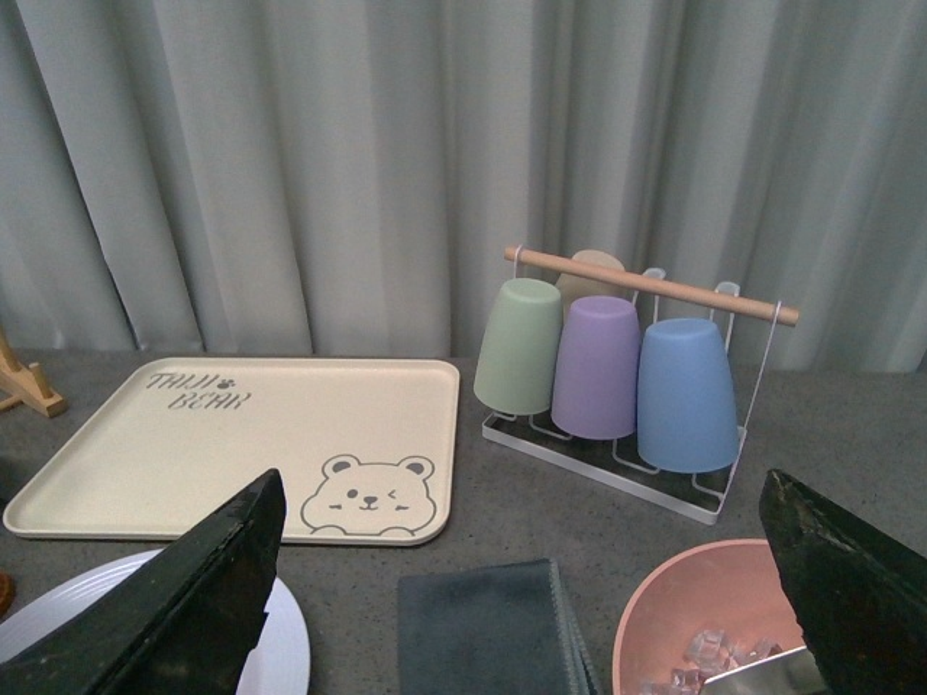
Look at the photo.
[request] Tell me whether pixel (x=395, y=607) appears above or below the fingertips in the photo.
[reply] below
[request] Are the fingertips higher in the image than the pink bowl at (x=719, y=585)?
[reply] yes
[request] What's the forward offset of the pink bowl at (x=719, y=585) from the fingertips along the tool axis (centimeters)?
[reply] 15.0 cm
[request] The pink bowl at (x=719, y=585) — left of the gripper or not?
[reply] no
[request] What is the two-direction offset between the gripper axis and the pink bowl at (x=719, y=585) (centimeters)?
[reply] 14.3 cm right and 22.0 cm down
